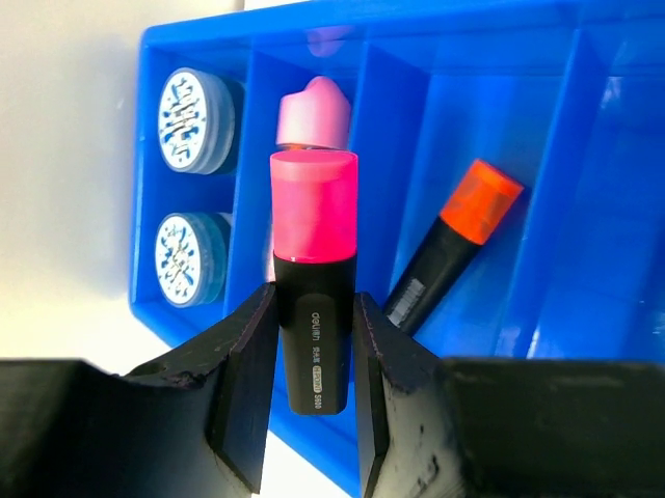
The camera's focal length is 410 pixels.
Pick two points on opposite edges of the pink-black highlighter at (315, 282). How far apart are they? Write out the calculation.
True span ≈ 2.5 cm
Endpoints: (275, 282), (353, 282)
Apparent span = 353 − 275 = 78 px
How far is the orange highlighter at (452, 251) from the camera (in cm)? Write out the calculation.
True span ≈ 2.5 cm
Endpoints: (427, 233), (469, 263)
Apparent span = √((469 − 427)² + (263 − 233)²) = 52 px
Distance = focal length × true span / apparent span = 410 × 2.5 / 52 = 19.7 cm
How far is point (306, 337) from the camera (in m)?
0.136
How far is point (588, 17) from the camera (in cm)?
11.6
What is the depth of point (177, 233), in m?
0.266
